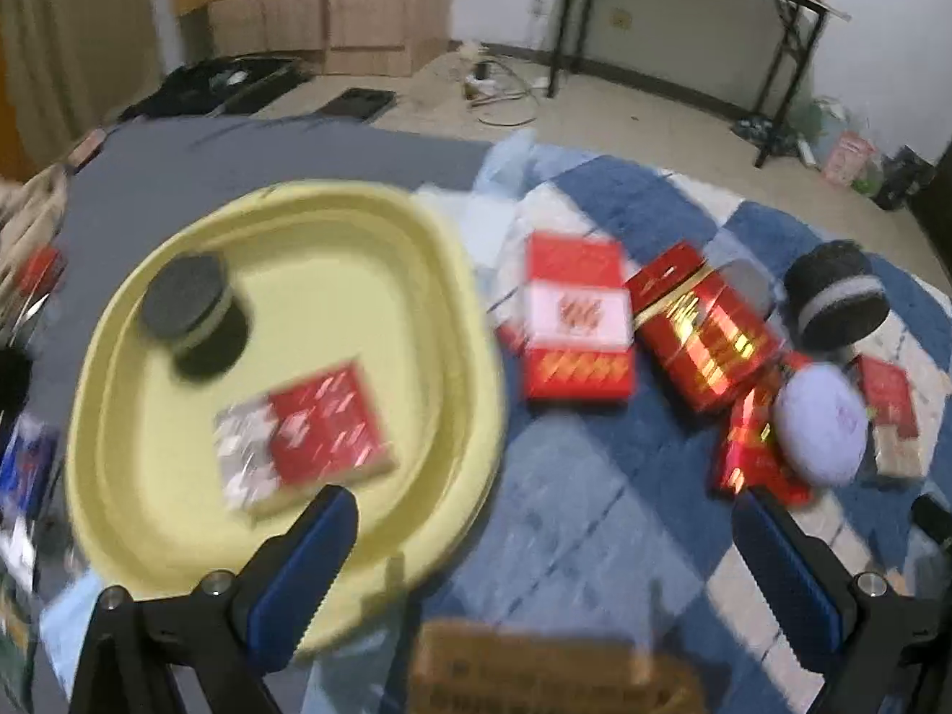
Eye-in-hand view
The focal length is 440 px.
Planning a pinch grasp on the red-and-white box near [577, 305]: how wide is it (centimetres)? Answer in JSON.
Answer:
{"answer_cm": 5.6}
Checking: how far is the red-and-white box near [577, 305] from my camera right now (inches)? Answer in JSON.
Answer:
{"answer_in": 9.0}
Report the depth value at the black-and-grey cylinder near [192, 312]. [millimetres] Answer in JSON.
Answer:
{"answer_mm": 189}
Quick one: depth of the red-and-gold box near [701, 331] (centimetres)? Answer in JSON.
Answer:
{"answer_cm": 21.9}
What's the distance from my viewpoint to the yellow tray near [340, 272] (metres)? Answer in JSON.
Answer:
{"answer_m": 0.264}
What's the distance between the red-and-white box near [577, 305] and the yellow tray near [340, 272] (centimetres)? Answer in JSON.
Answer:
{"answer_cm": 15.6}
